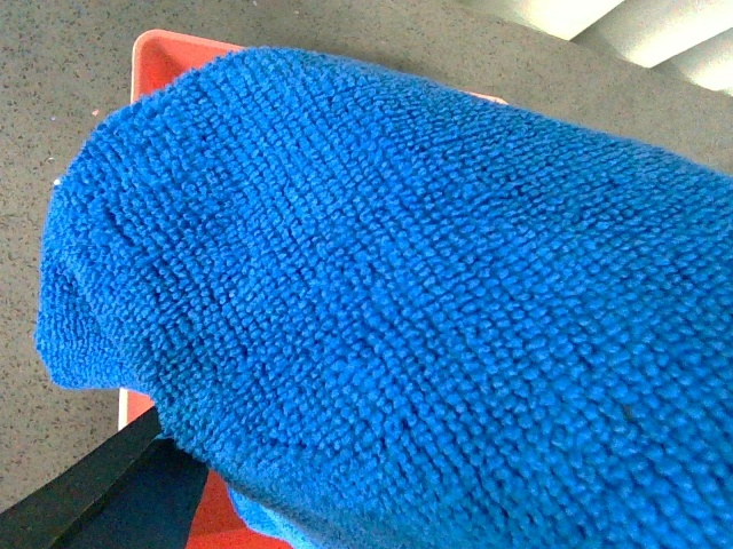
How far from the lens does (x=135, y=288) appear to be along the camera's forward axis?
73 mm

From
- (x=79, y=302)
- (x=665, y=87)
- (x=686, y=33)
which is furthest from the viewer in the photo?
(x=665, y=87)

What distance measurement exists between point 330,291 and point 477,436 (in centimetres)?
2.9

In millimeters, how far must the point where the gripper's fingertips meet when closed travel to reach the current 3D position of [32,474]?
317

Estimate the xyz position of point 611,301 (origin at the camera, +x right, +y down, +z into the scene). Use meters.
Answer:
(0.034, 0.003, 0.063)

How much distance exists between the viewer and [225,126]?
78 mm

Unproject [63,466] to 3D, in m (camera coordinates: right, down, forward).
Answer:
(-0.203, 0.125, 0.302)

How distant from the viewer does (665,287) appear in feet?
0.208

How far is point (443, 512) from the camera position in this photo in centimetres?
6.2

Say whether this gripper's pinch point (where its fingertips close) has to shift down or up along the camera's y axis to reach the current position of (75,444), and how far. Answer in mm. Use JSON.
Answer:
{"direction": "down", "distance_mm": 89}

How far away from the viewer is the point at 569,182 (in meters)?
0.071

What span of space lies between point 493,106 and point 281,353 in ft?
0.177

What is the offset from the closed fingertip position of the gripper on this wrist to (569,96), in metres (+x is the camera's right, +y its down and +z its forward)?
(0.218, -0.227, 0.404)

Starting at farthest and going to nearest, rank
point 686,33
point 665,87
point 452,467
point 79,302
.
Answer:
1. point 665,87
2. point 686,33
3. point 79,302
4. point 452,467

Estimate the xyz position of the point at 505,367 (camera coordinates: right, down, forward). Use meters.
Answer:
(0.019, 0.012, 0.063)

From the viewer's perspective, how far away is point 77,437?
0.306 metres

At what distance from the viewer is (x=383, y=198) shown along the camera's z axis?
0.070 meters

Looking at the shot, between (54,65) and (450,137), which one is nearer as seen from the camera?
(450,137)

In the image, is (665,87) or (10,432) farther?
(665,87)

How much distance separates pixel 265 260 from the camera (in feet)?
0.238

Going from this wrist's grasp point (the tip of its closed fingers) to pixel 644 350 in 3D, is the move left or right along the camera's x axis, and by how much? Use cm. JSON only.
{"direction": "right", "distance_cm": 3.0}

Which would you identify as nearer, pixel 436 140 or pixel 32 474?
pixel 436 140

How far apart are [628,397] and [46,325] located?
0.333ft

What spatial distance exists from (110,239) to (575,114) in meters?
0.542

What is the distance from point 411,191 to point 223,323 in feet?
0.118

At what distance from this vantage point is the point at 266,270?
72 millimetres
